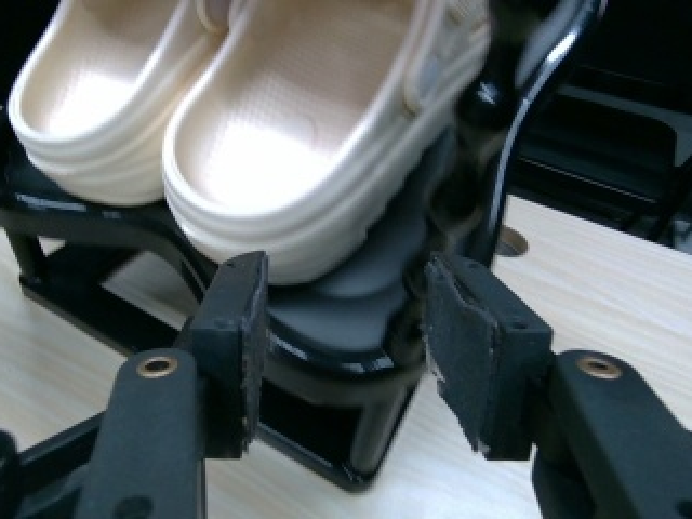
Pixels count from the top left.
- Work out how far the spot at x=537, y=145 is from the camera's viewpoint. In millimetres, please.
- approx. 1094 mm
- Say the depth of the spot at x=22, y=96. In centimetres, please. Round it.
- approx. 20 cm
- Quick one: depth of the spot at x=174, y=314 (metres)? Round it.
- approx. 0.32 m
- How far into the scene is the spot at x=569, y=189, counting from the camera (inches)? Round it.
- approx. 41 in
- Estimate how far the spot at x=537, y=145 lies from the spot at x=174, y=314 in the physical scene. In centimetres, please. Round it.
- approx. 99 cm
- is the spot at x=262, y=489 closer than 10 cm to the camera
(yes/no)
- no
